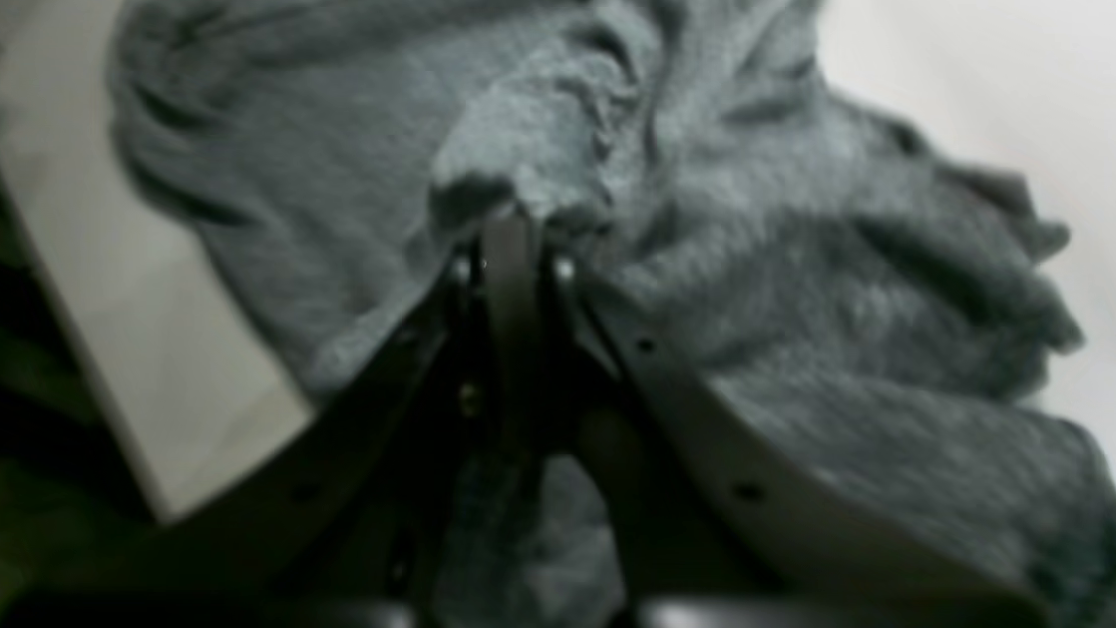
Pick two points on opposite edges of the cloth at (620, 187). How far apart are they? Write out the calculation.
Real span ~ 44.6 cm
Opposite edges: (122, 16), (1077, 345)
Span in the image = sqrt((1077 - 122)**2 + (345 - 16)**2) = 1010 px
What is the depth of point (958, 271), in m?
0.177
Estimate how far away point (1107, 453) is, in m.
0.169
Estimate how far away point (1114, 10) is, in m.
0.246
